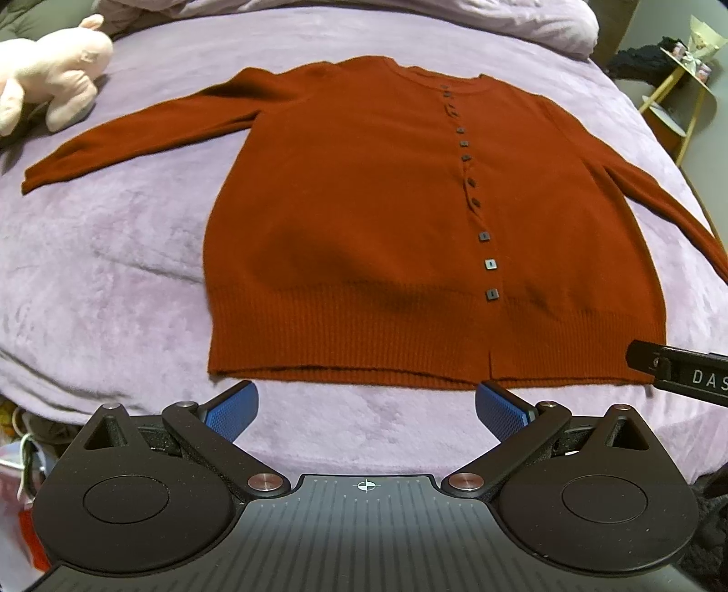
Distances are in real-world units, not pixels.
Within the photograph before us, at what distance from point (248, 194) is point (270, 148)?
71 mm

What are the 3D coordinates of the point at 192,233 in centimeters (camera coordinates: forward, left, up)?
(27.6, 15.6, 6.2)

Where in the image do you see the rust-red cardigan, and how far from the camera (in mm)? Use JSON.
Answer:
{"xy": [364, 219], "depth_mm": 280}

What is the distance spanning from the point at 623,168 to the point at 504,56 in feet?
1.31

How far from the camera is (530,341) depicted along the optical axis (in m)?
0.26

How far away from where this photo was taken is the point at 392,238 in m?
0.27

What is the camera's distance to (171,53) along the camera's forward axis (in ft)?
1.60

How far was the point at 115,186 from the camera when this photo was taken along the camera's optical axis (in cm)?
29.8

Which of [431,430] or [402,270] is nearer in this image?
[431,430]

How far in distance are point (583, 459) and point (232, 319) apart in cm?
23.5

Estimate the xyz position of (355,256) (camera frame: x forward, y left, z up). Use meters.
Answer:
(0.259, 0.008, 0.035)

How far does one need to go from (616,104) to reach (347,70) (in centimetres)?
65.0

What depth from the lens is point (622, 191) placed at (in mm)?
367

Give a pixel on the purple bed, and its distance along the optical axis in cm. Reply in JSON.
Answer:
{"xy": [113, 255], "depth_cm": 25.9}

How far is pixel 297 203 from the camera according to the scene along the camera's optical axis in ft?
0.93

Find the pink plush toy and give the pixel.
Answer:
(49, 68)

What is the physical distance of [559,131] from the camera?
408mm

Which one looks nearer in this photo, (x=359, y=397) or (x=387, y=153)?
(x=359, y=397)

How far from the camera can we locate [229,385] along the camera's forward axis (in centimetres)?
23.0

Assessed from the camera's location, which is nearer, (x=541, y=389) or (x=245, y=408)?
(x=245, y=408)
